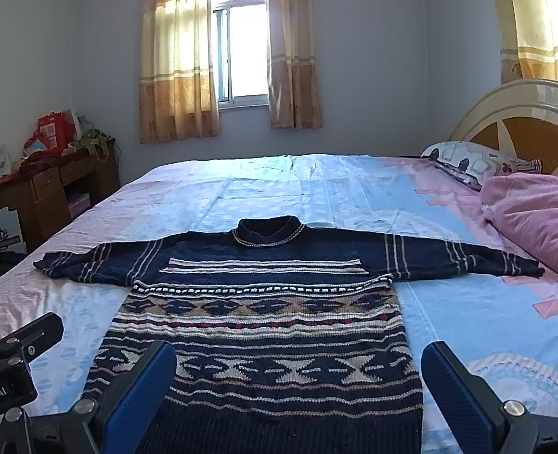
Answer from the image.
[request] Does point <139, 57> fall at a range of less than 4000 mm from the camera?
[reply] yes
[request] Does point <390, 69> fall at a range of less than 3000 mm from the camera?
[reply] yes
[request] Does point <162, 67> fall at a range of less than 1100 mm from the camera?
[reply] no
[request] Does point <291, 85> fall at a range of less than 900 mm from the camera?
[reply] no
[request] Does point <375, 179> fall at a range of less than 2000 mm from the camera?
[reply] yes
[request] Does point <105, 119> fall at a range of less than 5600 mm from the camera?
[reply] yes
